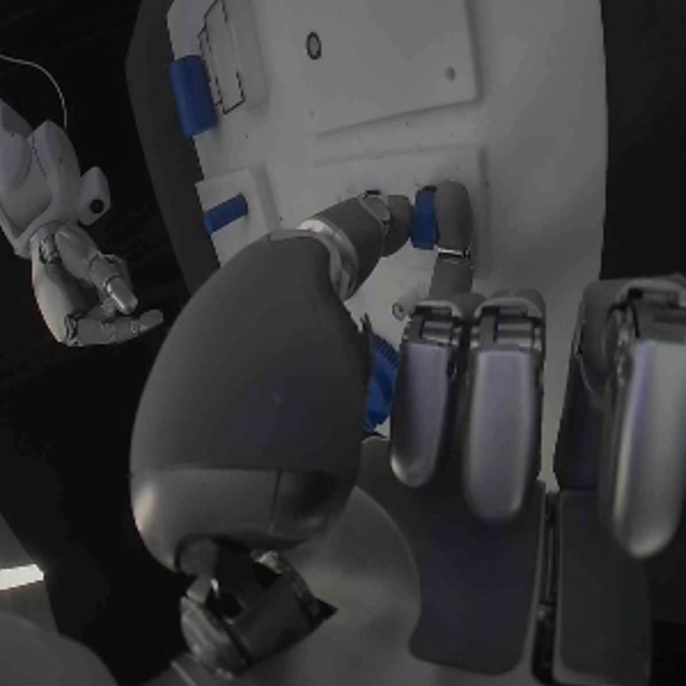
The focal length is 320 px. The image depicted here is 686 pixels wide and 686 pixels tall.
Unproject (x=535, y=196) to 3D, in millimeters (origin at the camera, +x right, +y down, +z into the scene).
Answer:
(79, -46, 104)

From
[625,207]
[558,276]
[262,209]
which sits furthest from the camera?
[262,209]

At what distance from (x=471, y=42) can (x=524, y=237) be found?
7.1 cm

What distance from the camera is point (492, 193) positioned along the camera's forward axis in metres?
0.118

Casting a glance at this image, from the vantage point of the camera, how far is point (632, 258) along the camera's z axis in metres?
0.086

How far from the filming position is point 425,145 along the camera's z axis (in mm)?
128

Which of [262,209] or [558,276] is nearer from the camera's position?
[558,276]

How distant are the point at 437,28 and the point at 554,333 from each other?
0.124 meters

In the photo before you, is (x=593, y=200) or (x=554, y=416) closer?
(x=593, y=200)

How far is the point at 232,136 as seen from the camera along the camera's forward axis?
0.245 m

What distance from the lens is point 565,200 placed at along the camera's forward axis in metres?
0.096

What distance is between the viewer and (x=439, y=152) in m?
0.119

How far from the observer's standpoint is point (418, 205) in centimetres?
12.6

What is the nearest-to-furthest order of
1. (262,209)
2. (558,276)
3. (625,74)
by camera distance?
(625,74)
(558,276)
(262,209)

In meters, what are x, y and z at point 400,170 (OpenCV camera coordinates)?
(0.027, -0.066, 0.137)

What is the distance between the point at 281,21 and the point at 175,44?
0.210 metres

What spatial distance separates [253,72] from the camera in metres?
0.175

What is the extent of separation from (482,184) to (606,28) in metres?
0.072

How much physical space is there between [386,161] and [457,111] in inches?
1.64

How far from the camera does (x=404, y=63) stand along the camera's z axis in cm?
10.6

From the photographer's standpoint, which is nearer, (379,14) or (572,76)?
(572,76)

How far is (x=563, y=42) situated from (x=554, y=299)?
0.291 ft

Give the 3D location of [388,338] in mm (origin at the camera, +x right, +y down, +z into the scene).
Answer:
(32, -2, 215)
